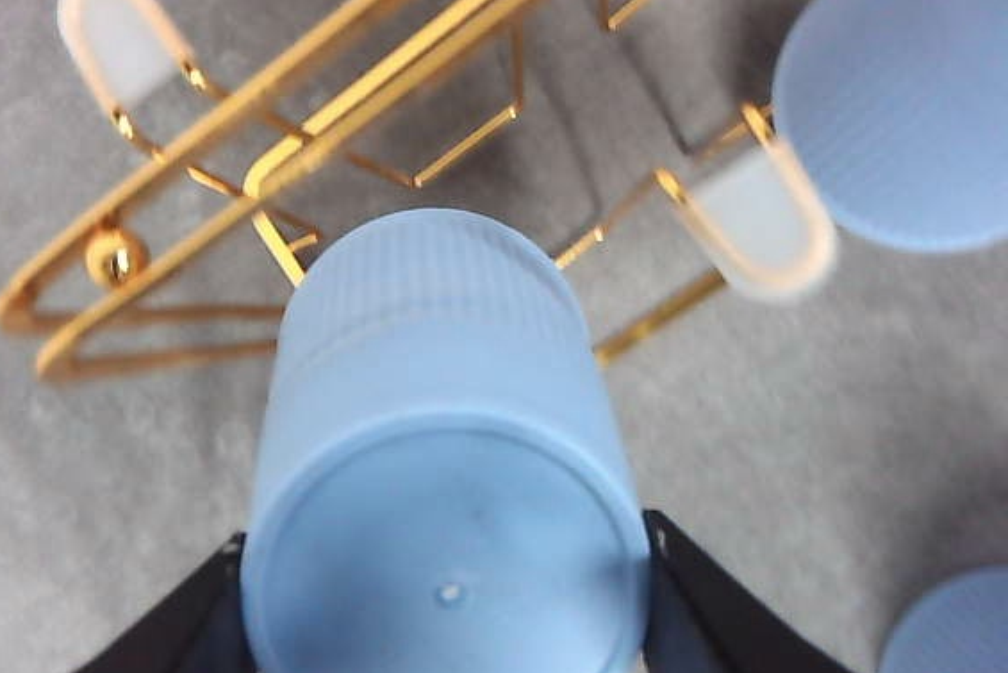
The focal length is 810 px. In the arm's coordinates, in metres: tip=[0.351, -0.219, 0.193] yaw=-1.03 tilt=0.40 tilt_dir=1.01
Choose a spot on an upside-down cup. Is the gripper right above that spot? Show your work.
Upside-down cup: at (446, 577)
Going straight down, the gripper lands at: (457, 549)
Gap right in the picture ≈ 0.002 m
Gap up in the picture ≈ -0.001 m
Picture right, in the arm's axes = (cos(yaw), sin(yaw)) = (cos(-1.03), sin(-1.03)) = (0.515, -0.857)
Picture up, in the arm's axes = (-sin(yaw), cos(yaw)) = (0.857, 0.515)
Move = gap right · picture right + gap up · picture up = 0.002 · (0.515, -0.857) + (-0.001) · (0.857, 0.515) = (0.000, -0.002) m
Goal = tip + move = (0.351, -0.219) + (0.000, -0.002) = (0.351, -0.221) m
Distance to move = √(0.000² + (-0.002)²) = 0.002 m
Lined up (within 0.02 m)? 0.002 < 0.02, so yes
